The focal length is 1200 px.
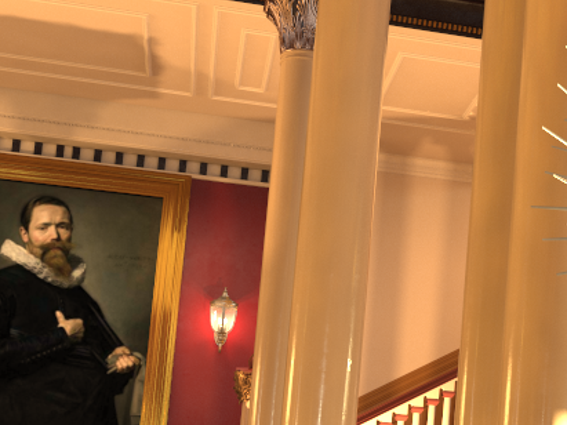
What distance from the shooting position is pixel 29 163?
13.9 m

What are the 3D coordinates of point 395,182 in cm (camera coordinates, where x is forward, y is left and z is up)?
(1447, -133, 36)

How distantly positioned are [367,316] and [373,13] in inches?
332

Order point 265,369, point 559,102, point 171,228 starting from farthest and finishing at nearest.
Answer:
point 171,228 > point 265,369 > point 559,102

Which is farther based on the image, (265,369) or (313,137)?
(265,369)

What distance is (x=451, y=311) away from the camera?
1415 centimetres

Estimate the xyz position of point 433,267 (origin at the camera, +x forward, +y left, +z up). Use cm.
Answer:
(1427, -179, -63)

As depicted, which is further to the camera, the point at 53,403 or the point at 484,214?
the point at 53,403

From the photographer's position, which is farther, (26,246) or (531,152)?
(26,246)

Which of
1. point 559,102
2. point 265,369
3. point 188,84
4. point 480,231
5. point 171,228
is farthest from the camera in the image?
point 171,228

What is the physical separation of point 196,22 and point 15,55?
7.48 feet

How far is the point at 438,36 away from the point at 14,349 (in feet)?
18.7

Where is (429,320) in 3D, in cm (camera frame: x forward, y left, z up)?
(1410, -173, -126)

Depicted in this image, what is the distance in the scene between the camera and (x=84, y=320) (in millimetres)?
13526

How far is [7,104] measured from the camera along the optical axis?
13.6 metres

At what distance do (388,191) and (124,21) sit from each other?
4.16 metres

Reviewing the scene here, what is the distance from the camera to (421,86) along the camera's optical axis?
12.2 metres

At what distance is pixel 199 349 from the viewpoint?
1356 cm

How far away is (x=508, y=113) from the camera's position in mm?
5850

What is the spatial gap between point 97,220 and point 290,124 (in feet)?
17.0

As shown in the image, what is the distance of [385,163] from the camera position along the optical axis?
14500mm

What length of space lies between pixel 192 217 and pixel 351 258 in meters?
8.40

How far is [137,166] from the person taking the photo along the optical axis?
14.0m
